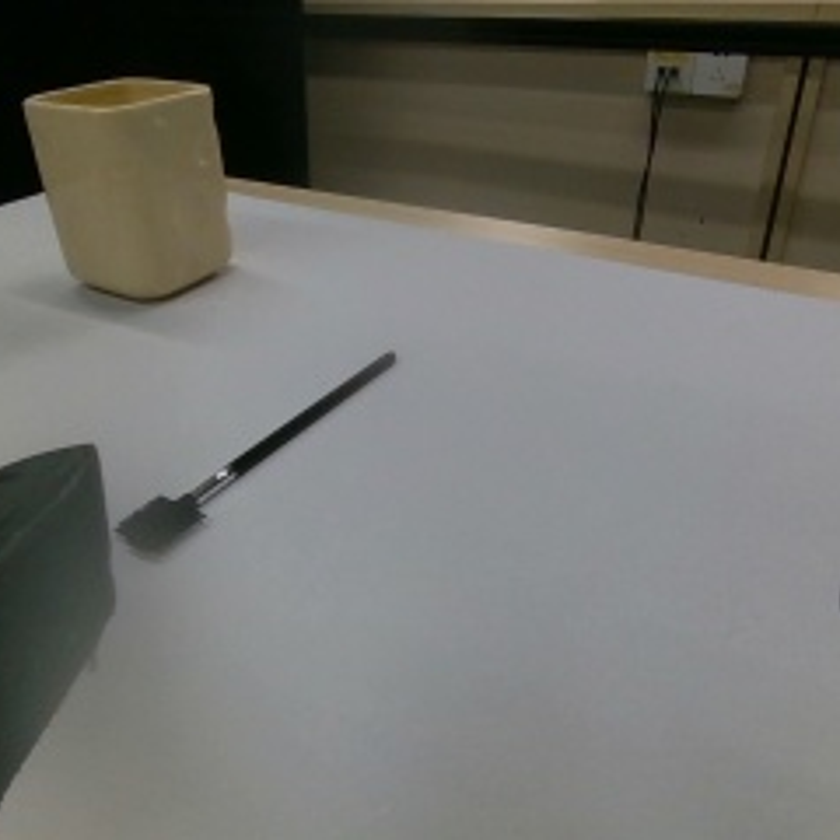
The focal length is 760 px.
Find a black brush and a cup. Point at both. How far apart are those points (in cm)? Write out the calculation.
Black brush: at (155, 526), depth ≈ 27.1 cm
Cup: at (124, 131), depth ≈ 39.2 cm
Offset in the image plane ≈ 19.6 cm
Depth offset = 39.2 - 27.1 = 12.1 cm
Straight-line distance = sqrt(offset in the image plane^2 + depth offset^2) = sqrt(19.6^2 + 12.1^2) = 23.0 cm
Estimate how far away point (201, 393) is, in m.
0.35
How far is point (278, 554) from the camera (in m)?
0.26
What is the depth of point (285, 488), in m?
0.29
